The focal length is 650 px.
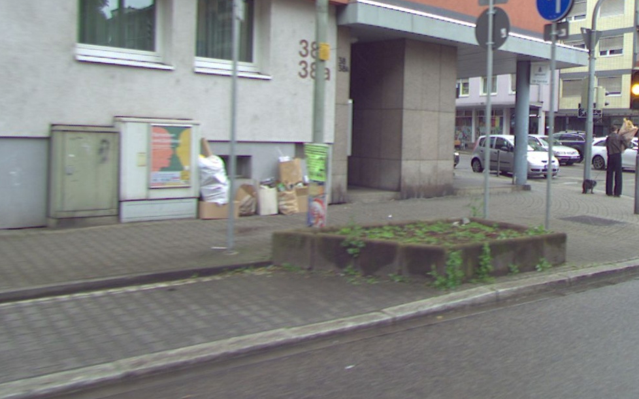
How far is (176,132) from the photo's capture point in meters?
9.80

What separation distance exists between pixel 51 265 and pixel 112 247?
38.4 inches

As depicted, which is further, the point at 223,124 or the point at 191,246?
the point at 223,124

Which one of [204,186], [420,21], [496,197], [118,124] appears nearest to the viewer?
[118,124]

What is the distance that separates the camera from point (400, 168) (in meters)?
13.1

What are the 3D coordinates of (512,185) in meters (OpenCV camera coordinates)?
(4.73, -0.32, 15.42)

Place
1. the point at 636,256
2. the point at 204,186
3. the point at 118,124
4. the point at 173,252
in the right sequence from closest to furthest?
the point at 173,252 < the point at 636,256 < the point at 118,124 < the point at 204,186

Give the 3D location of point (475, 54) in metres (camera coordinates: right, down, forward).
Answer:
(3.79, -3.39, 15.28)

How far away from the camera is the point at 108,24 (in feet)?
32.9

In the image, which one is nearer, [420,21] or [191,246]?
[191,246]

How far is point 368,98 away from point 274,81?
3.31 meters

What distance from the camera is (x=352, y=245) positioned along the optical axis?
22.6ft

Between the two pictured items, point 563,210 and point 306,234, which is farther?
point 563,210

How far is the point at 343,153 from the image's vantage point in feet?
39.8

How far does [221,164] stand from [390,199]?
140 inches

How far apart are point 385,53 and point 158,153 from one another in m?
5.63

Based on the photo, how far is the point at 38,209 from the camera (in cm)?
915

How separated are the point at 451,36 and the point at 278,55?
151 inches

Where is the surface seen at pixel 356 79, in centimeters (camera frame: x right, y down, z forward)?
(82, -253, 1409)

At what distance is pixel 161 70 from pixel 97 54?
0.88 m

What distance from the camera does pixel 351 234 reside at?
6.87 metres

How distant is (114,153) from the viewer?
9.34m

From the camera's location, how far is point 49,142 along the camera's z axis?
9.18m
